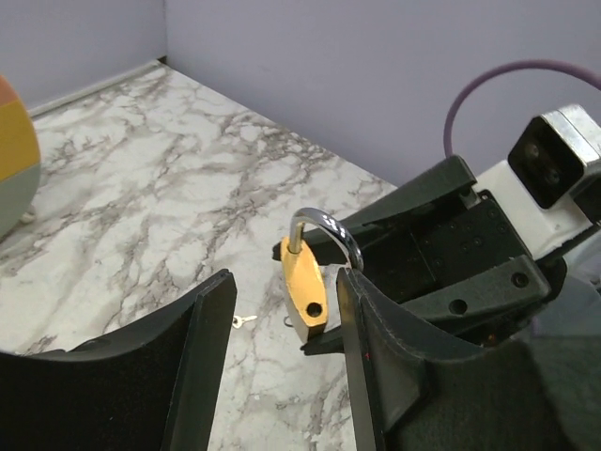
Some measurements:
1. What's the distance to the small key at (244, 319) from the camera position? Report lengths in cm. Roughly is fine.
approximately 47 cm
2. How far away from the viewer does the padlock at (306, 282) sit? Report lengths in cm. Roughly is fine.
approximately 17 cm
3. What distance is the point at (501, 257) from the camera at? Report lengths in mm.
approximately 204 mm
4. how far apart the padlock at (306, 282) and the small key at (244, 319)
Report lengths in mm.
approximately 322 mm
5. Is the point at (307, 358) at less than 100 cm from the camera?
yes
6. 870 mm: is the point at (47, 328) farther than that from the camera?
no
